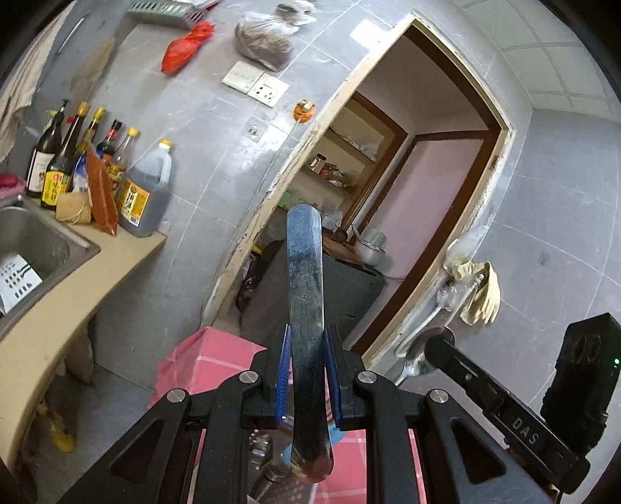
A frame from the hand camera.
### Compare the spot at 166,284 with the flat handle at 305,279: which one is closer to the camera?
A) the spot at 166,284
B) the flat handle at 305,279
B

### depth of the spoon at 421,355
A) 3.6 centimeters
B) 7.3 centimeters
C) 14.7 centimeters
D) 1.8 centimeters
C

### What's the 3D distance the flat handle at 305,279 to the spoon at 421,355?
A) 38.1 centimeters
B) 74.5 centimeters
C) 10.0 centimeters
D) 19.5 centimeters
C

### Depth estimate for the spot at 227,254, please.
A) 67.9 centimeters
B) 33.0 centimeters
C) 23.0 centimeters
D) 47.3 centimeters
A

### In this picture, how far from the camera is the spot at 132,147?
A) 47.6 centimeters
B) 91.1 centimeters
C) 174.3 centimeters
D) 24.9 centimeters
A

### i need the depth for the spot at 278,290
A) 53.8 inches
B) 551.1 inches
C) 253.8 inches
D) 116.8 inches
A

